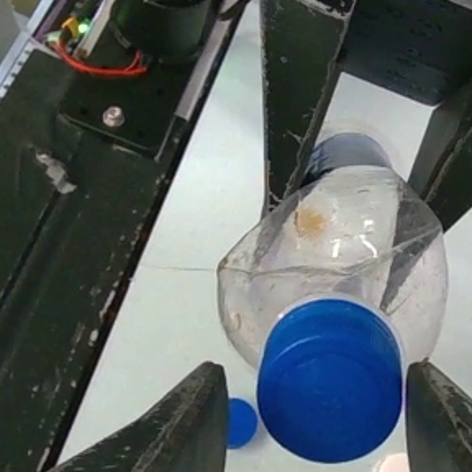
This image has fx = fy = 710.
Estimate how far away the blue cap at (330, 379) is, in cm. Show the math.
Physical size: about 3.3 cm
Edges: (330, 300), (330, 462)
Apparent size = 462 - 300 = 162 px
Distance = focal length * physical size / apparent size = 710 * 3.3 / 162 = 14.5 cm
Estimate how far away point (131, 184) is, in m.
0.48
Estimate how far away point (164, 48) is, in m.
0.49
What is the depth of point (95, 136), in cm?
48.0
